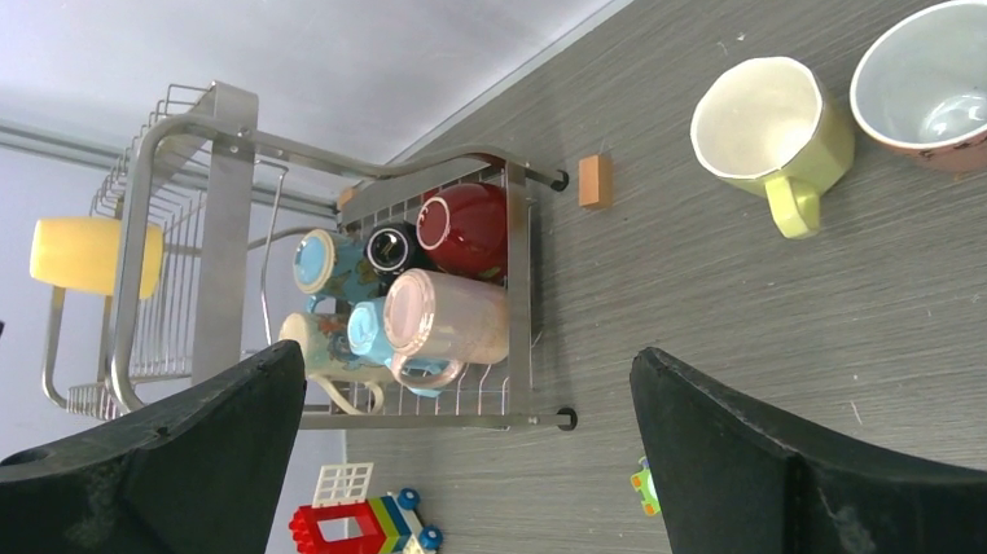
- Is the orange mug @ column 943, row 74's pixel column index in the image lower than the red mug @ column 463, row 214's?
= no
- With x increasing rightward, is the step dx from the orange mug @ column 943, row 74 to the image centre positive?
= no
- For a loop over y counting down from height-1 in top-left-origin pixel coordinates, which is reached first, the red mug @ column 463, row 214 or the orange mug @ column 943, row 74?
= the red mug
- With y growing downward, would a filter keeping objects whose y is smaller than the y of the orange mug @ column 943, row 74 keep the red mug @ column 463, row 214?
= no
